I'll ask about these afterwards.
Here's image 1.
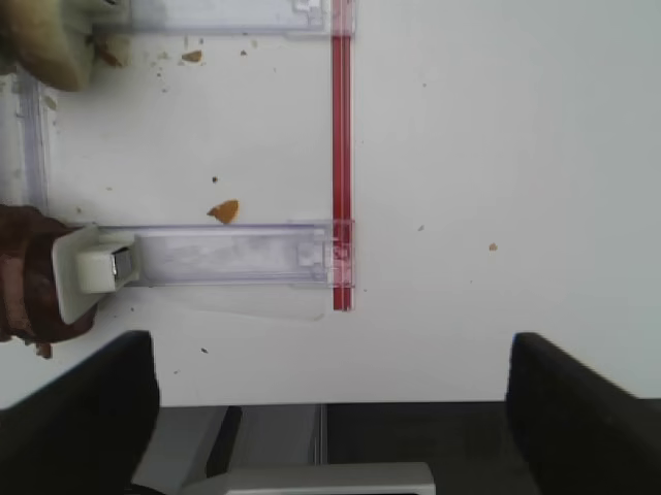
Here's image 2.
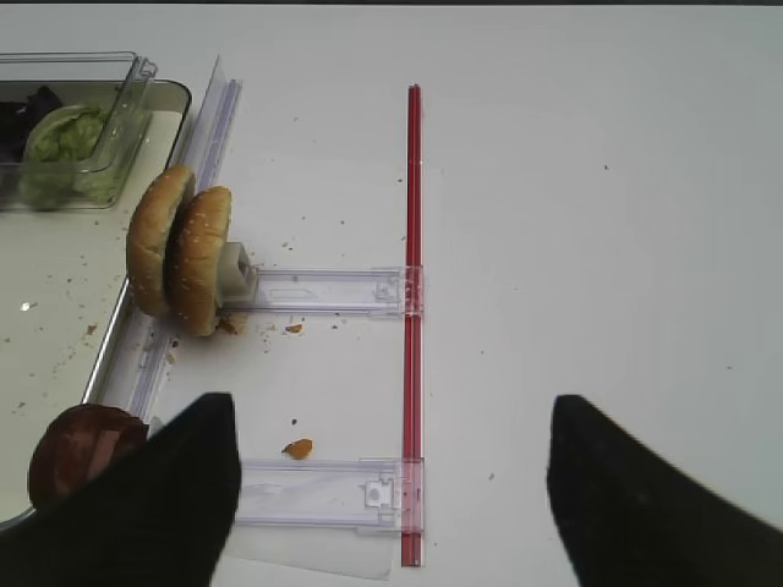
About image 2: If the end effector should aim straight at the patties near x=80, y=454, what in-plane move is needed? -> Left: 5.7 in, then down: 4.2 in
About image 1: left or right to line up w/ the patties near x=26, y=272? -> Left
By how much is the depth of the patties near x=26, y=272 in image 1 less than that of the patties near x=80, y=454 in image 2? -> 2.4 in
